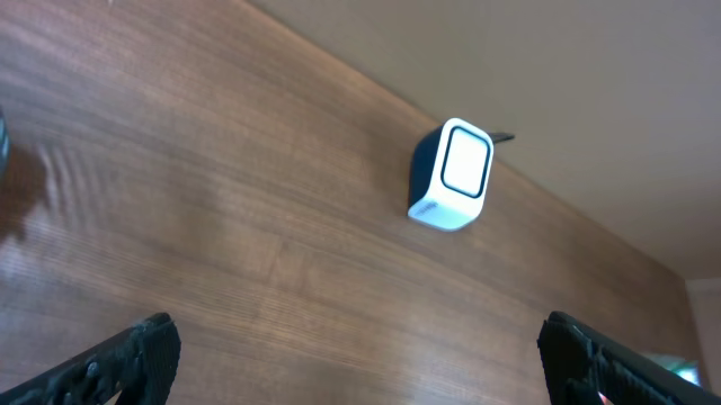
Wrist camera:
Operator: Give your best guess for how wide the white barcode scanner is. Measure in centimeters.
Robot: approximately 10.5 cm
